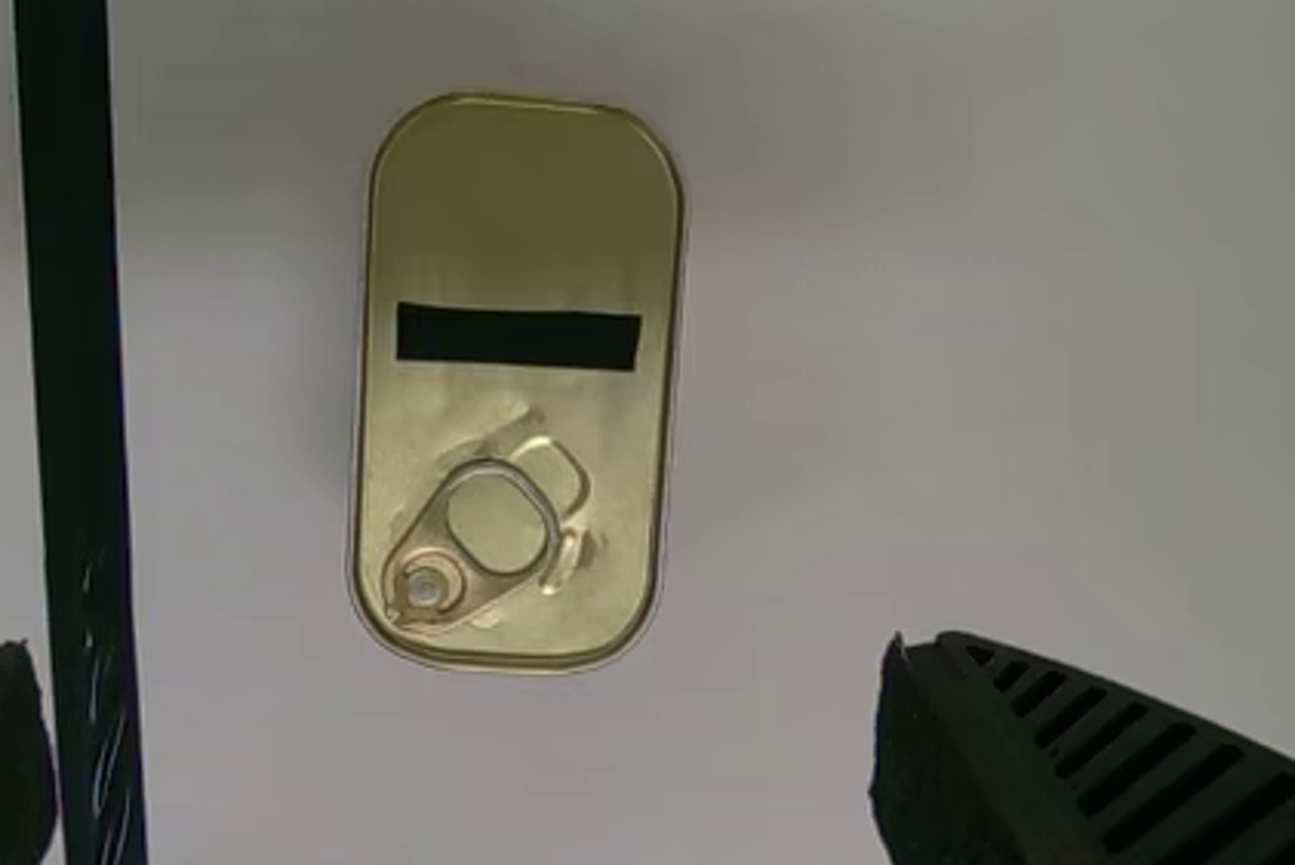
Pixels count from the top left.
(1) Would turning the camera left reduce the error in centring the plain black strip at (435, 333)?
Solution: Yes
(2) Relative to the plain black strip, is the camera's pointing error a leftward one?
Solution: No
